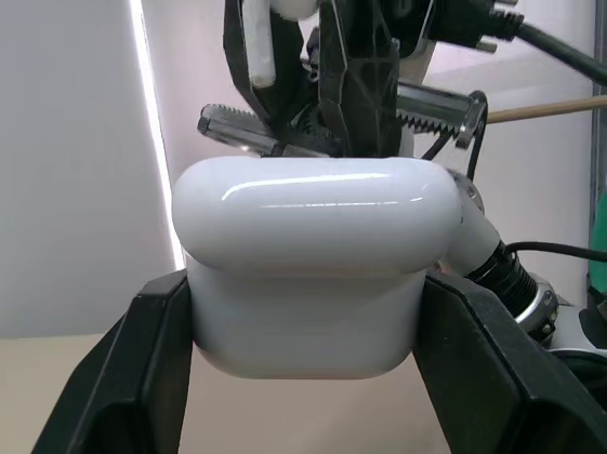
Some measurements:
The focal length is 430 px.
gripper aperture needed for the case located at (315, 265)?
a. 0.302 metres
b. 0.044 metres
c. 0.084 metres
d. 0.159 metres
b
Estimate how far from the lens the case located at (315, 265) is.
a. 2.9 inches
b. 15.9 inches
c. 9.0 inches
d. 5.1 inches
a
